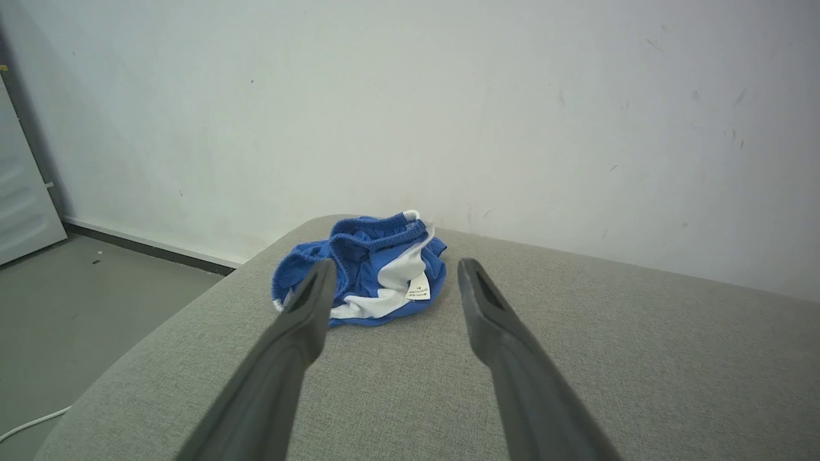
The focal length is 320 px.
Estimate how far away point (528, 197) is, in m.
0.629
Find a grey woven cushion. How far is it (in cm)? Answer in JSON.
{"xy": [576, 333], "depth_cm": 31.1}
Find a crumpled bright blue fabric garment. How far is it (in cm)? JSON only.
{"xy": [365, 256], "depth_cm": 32.8}
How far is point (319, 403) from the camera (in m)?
0.248
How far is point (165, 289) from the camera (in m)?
0.977
